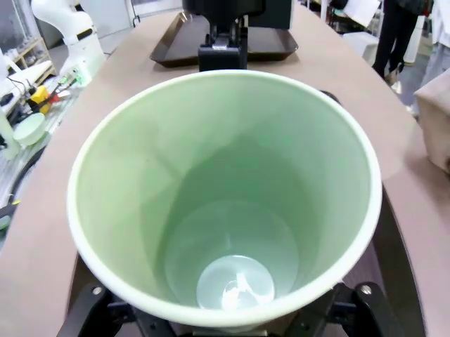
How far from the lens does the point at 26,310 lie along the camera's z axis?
0.586ft

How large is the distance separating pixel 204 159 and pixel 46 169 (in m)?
0.302

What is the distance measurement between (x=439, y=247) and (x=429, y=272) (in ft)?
0.109

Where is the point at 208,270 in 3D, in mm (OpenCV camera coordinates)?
(-14, 69, 173)

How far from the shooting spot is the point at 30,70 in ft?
2.870

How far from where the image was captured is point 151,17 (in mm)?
761

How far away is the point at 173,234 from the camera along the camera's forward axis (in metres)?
0.147

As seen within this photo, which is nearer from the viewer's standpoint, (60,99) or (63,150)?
(63,150)

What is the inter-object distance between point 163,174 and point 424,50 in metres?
4.277

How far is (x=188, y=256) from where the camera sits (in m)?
0.161

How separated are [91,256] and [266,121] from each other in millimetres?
96

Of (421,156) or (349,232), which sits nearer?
(349,232)

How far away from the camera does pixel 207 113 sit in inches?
4.84

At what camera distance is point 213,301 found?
16.0 cm

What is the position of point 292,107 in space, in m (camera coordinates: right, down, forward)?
(0.029, -0.030, 0.111)

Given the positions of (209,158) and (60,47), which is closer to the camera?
(209,158)

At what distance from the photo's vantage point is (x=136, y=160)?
11.0 centimetres
